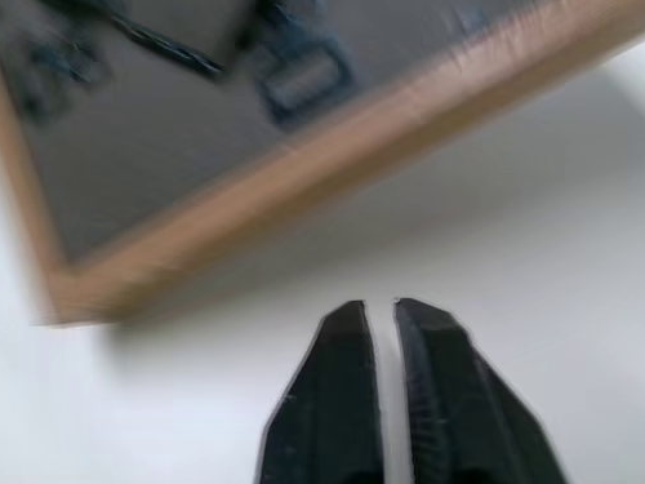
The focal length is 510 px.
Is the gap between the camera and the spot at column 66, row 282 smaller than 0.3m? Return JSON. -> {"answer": true}
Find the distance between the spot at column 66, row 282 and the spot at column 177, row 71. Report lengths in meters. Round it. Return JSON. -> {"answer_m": 0.05}
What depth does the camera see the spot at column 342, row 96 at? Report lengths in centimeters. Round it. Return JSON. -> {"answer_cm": 10}
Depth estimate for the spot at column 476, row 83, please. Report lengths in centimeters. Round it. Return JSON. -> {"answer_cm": 9}
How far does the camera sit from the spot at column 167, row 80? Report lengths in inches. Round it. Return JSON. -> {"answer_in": 4}
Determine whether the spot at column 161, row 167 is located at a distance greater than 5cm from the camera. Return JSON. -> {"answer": true}
